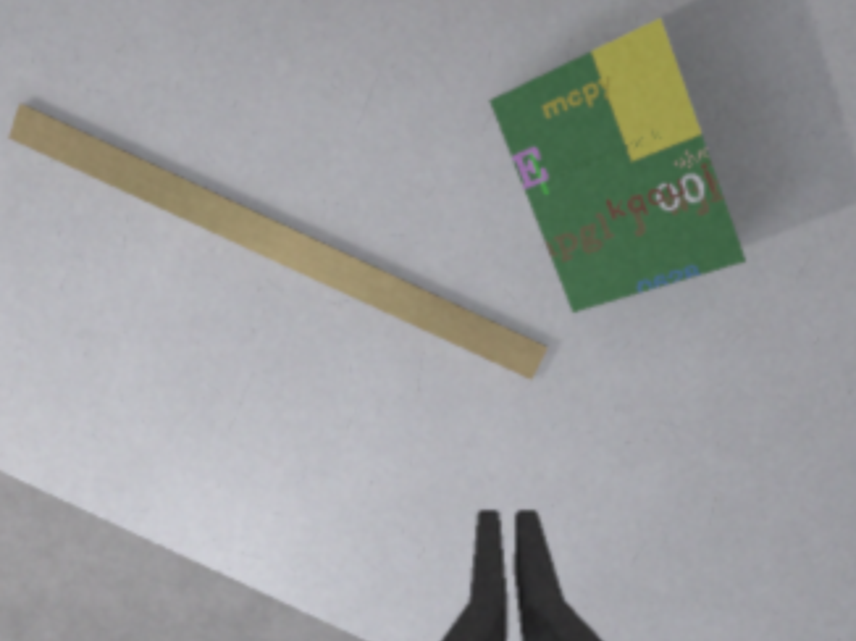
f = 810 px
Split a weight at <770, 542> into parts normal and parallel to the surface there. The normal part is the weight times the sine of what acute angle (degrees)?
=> 90 deg
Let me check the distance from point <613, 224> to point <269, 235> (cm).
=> 15.4 centimeters
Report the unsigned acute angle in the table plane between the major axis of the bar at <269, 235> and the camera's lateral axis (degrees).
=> 24 deg
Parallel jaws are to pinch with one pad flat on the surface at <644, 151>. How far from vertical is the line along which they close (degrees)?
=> 23 deg
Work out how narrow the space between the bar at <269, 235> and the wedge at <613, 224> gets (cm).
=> 1.9 centimeters
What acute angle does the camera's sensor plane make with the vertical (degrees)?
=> 78 deg
